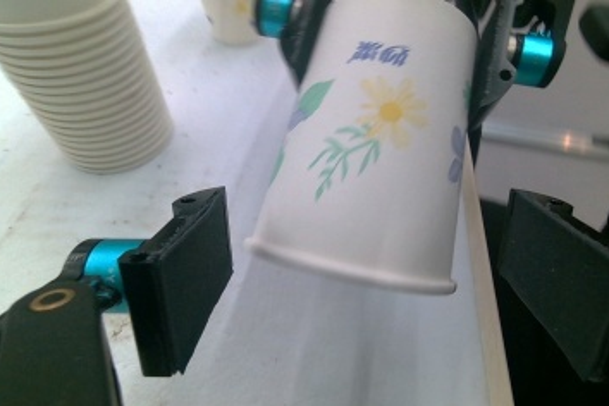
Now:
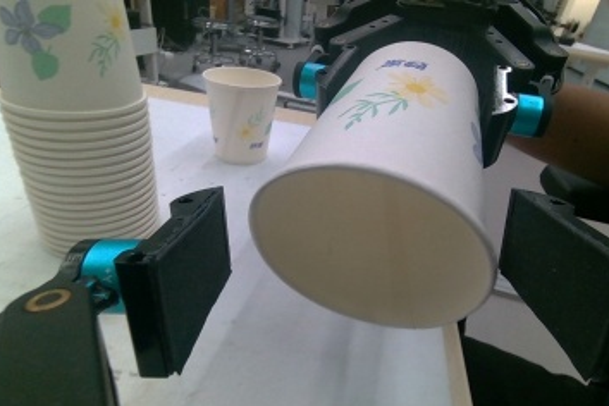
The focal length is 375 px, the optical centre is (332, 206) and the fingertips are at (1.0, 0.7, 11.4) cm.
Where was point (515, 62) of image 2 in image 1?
out of view
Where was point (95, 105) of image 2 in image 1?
[71, 11]
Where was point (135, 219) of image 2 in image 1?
[147, 127]
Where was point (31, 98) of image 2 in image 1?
[3, 12]
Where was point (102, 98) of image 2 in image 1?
[76, 1]
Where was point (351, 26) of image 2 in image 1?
out of view
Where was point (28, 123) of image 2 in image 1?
[8, 41]
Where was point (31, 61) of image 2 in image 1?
out of view
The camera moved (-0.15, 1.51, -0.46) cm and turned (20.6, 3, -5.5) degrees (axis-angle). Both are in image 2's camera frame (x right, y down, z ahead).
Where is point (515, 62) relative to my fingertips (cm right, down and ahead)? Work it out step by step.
In image 1: out of view, so can't triangulate
Estimated depth ≈ 15.0 cm
Right of the camera = (x - centre x) × depth / focal length = (515 - 332) × 15.0 / 375 = 7.3 cm
Down from the camera = (y - centre y) × depth / focal length = (62 - 206) × 15.0 / 375 = -5.8 cm
Offset = (right, down, depth) - fingertips = (7.3, -5.8, 15.0) - (1.0, 0.7, 11.4) = (6.3, -6.5, 3.6) cm
Between the fingers? no
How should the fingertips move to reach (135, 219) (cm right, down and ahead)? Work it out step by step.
In image 1: (147, 127)
Lens distortion: small
Corrected for the turn = (147, 127) rotated by (-20.6, -3, 5.5) degrees = (128, 244)
Shift in y = 244 - 219 = 25 px
Pixels from centre = 244 - 206 = 38 px
Depth = (focal length × move down - pixels from centre × move ahead) / shift = (375 × 1.51 - 38 × (-0.46)) / 25 = (566.25 - (-17.48)) / 25 = 583.73 / 25 = 23.3 cm
Right of the camera = (x - centre x) × depth / focal length = (135 - 332) × 23.3 / 375 = -12.2 cm
Down from the camera = (y - centre y) × depth / focal length = (219 - 206) × 23.3 / 375 = 0.8 cm
Offset = (right, down, depth) - fingertips = (-12.2, 0.8, 23.3) - (1.0, 0.7, 11.4) = (-13.2, 0.1, 11.9) cm
Between the fingers? no
